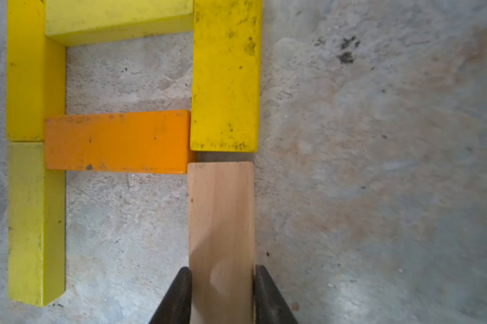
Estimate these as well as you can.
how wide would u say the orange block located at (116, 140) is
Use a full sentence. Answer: Width-wise, the orange block located at (116, 140) comes in at 2.8 centimeters.
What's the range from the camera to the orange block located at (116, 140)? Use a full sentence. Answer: From the lens, the orange block located at (116, 140) is about 10.8 centimeters away.
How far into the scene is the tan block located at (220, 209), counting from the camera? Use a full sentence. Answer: The estimated depth of the tan block located at (220, 209) from the camera is 9.2 centimeters.
